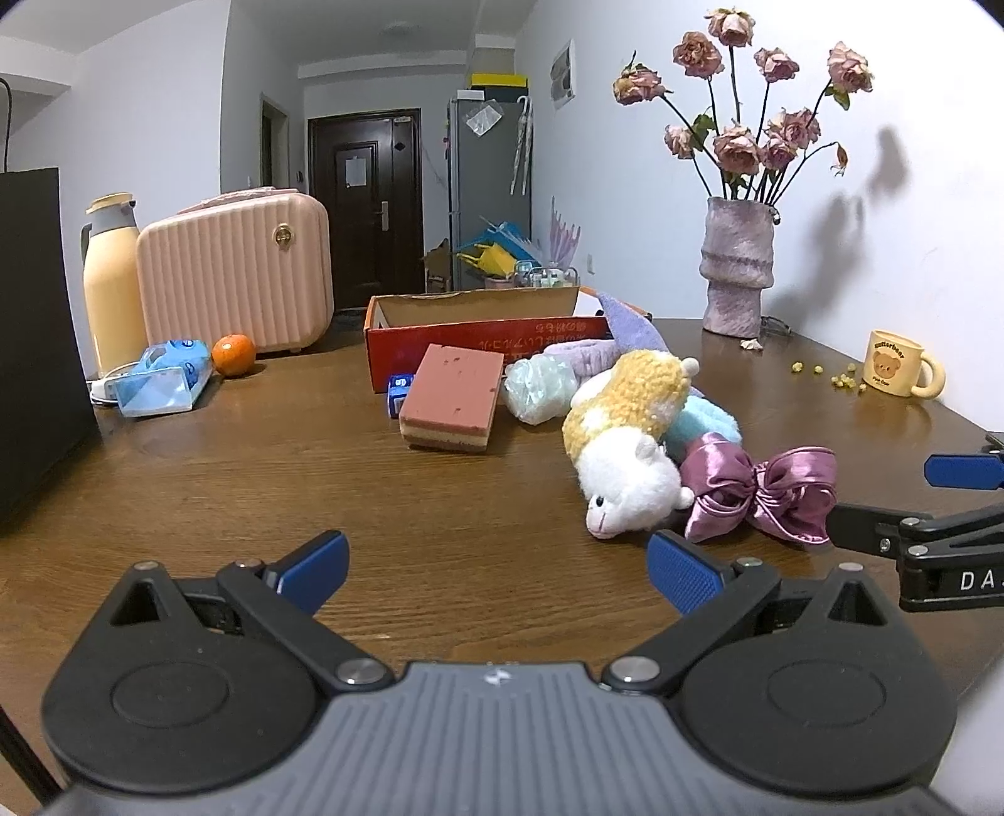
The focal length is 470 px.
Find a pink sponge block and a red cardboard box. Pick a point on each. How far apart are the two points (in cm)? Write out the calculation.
Pink sponge block: pixel (447, 409), depth ≈ 36.4 cm
Red cardboard box: pixel (510, 321), depth ≈ 48.9 cm
Difference in the image plane ≈ 10.8 cm
Depth difference = 48.9 − 36.4 = 12.5 cm
Total distance = √(difference in the image plane² + depth difference²) = √(10.8² + 12.5²) = 16.5 cm
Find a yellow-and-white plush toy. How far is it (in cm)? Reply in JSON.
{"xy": [622, 412], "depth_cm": 29.6}
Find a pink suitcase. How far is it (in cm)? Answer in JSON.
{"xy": [242, 262], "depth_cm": 56.4}
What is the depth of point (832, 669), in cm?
4.9
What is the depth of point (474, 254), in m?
2.904
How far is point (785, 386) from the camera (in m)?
0.521
